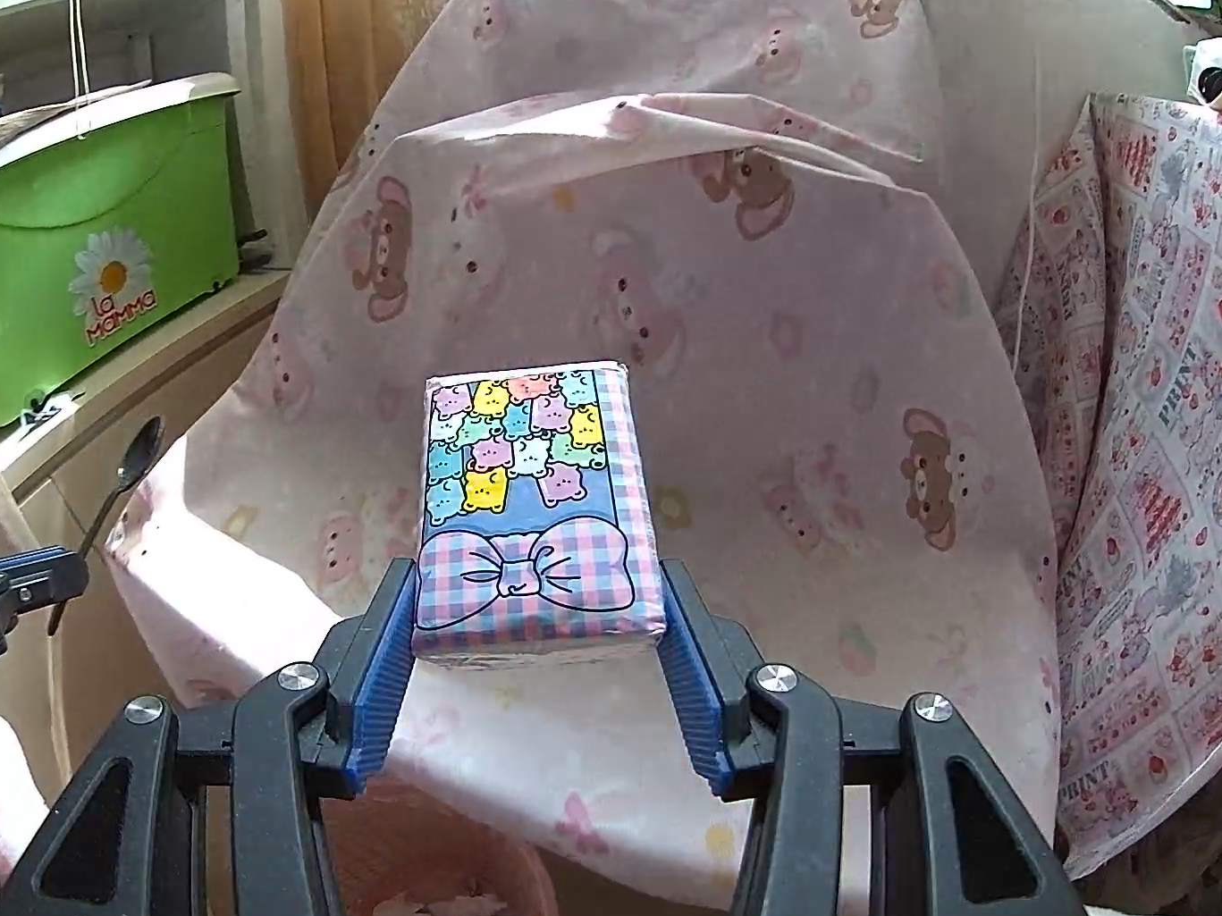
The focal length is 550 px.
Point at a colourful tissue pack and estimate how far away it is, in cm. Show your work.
Location: (535, 547)
Edge pixels: (422, 524), (648, 505)
Size in the image = sqrt((648 - 422)**2 + (524 - 505)**2) = 227 px
Actual size ~ 4.9 cm
Depth = focal length * actual size / size in the image = 550 * 4.9 / 227 = 11.9 cm
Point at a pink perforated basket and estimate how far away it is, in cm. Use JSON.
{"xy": [396, 842], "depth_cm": 41.7}
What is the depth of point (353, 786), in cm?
6.1
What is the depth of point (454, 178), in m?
0.29
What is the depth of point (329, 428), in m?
0.37
